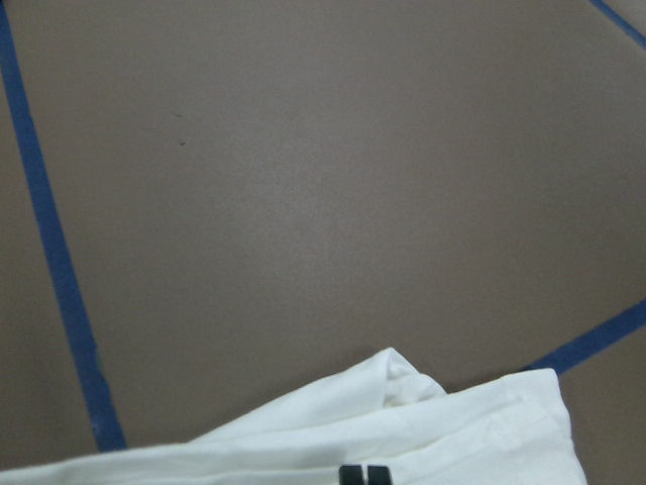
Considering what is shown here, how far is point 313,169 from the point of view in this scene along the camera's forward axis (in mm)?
254

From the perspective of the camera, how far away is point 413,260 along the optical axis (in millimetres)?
230

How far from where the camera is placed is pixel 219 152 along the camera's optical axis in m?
0.255

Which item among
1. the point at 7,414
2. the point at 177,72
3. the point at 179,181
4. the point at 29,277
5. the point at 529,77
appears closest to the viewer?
the point at 7,414

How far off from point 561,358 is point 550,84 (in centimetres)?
18.5

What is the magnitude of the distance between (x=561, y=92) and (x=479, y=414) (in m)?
0.219

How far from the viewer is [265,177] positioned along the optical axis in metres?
0.248

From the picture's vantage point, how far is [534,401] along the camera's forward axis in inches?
7.65

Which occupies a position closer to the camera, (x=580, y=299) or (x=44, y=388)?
(x=44, y=388)

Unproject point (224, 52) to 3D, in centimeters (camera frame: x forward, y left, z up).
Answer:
(29.4, 6.3, 11.9)

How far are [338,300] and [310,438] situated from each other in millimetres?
62

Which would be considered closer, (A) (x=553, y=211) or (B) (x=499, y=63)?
(A) (x=553, y=211)

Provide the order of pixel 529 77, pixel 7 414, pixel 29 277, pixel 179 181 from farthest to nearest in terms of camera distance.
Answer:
pixel 529 77, pixel 179 181, pixel 29 277, pixel 7 414

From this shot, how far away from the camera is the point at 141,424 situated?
0.183 m

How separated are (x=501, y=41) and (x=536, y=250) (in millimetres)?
165

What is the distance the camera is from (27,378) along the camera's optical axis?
190 mm

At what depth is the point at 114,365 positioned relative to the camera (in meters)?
0.194

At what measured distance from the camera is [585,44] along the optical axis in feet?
1.073

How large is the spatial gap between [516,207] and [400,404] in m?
0.127

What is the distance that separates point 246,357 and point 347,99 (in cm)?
16.5

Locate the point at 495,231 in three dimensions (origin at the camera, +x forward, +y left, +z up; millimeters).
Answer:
(242, -89, 5)

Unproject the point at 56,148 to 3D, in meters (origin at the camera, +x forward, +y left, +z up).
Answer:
(0.249, 0.143, 0.050)

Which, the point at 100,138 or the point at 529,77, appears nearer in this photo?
the point at 100,138
